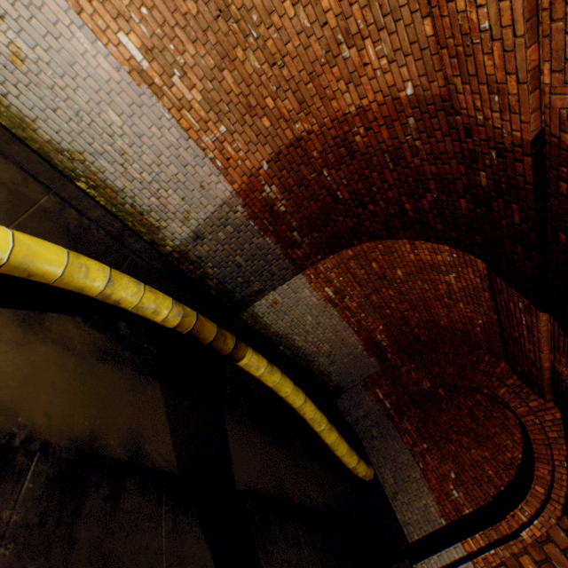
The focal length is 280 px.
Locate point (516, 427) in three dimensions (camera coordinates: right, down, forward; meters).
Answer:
(5.38, 3.31, 6.55)

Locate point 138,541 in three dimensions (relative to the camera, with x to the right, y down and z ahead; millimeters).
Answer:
(-1229, 2184, 2406)

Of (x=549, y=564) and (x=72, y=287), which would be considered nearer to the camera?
(x=549, y=564)

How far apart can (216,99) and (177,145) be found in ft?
2.70

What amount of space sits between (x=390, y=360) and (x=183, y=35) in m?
8.44

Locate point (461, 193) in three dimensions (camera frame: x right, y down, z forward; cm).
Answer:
(235, -121, 377)

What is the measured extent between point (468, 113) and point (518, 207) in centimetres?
109

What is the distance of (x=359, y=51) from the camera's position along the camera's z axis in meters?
3.12

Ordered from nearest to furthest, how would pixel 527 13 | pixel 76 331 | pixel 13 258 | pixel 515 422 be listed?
pixel 527 13
pixel 13 258
pixel 76 331
pixel 515 422

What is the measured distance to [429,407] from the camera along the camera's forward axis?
7.79 m

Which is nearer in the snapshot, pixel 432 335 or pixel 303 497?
pixel 303 497

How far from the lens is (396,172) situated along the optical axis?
13.6 ft

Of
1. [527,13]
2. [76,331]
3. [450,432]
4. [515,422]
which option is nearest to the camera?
[527,13]

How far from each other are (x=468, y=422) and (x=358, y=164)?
693 centimetres

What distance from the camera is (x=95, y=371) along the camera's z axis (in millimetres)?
3258

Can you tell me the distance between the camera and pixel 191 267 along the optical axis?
515cm

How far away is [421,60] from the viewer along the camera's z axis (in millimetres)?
2834

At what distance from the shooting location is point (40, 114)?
11.5 ft

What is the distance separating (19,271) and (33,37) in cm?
265

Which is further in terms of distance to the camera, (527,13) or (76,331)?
(76,331)

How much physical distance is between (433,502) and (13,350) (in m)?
8.44

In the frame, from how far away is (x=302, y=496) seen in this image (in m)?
5.12

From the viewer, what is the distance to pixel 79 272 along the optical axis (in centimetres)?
306
